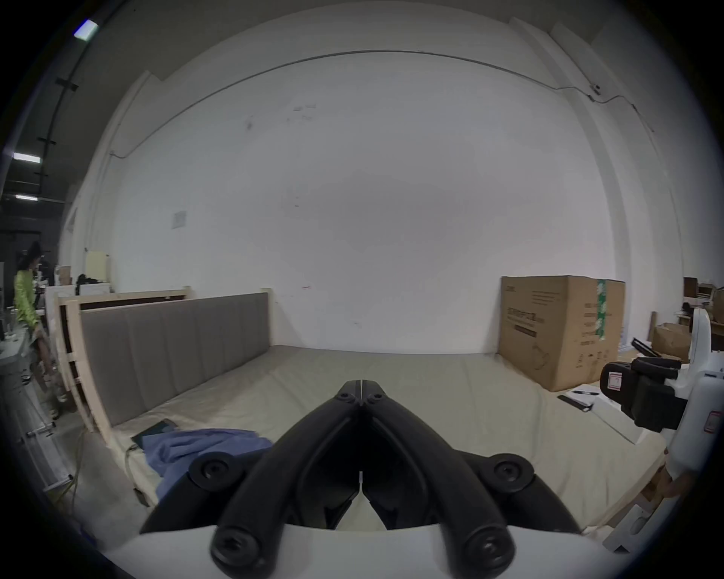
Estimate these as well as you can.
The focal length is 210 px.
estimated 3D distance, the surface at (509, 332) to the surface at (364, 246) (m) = 1.04
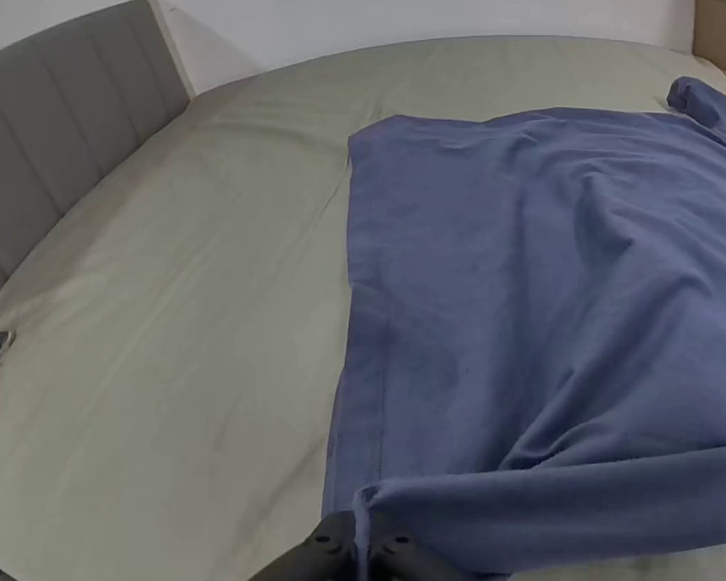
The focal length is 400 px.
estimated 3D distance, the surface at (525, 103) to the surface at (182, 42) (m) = 1.03
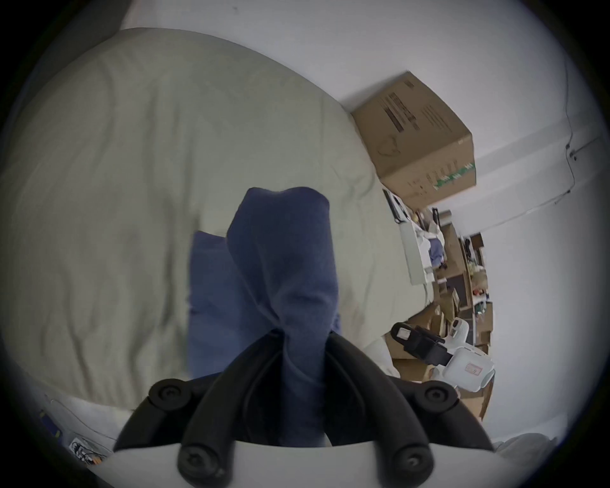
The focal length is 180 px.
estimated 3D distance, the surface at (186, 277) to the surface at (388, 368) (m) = 0.47
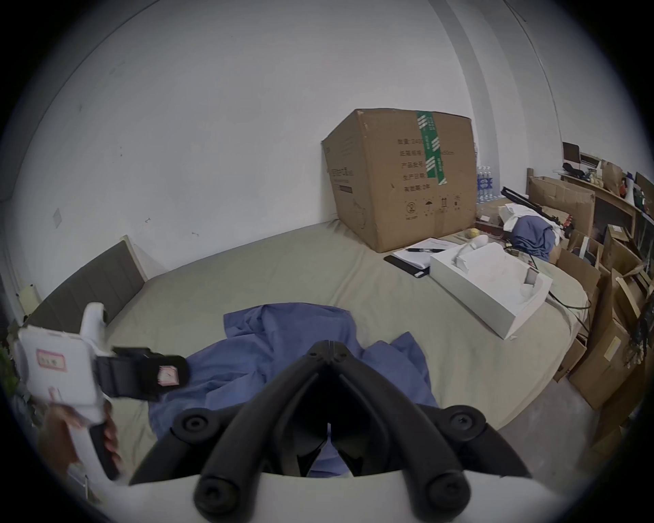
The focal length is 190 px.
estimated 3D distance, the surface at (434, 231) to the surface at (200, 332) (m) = 0.88
